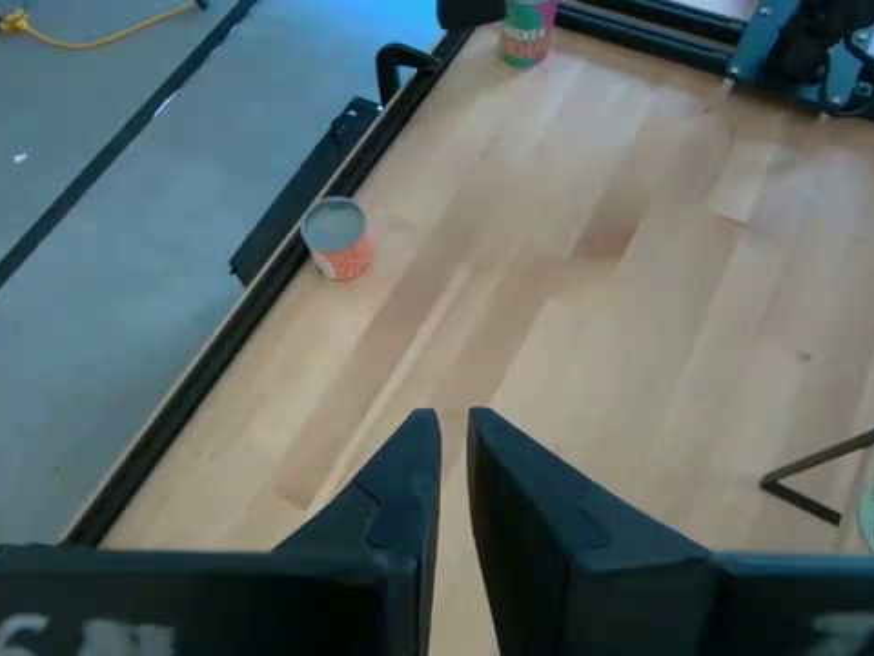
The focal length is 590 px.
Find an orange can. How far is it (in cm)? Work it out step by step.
Position in the image: (334, 228)
Endpoints: (328, 197), (343, 280)
Size in the image = sqrt((343 - 328)^2 + (280 - 197)^2) = 84 px
Real size ≈ 8.4 cm
Distance from the camera = focal length * real size / size in the image = 590 * 8.4 / 84 = 59.0 cm
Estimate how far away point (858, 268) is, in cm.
57.1
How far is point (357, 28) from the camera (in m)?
2.02
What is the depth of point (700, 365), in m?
0.54
